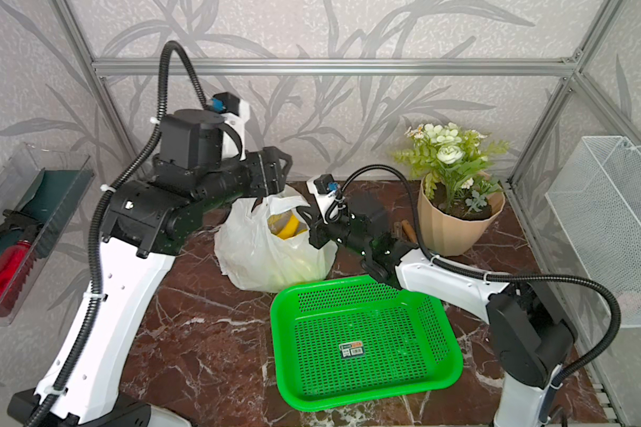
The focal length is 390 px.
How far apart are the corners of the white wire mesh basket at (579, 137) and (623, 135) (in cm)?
9.8
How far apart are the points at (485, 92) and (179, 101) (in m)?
0.82
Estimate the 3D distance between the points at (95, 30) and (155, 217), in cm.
74.5
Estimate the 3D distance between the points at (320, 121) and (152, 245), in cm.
80.4
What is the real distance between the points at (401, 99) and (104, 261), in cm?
87.9
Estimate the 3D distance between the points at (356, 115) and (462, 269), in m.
0.64
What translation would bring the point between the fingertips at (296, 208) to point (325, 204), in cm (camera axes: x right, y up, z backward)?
5.9, 0.7, 9.5
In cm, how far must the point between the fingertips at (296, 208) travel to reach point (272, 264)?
14.1
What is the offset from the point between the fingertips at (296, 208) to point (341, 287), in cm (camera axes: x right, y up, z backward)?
10.0, -18.1, -4.7
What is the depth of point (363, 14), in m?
0.89
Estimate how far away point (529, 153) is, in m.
1.16
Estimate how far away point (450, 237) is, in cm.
97.1
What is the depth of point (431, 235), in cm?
99.2
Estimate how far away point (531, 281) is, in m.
0.51
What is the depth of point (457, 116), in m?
1.10
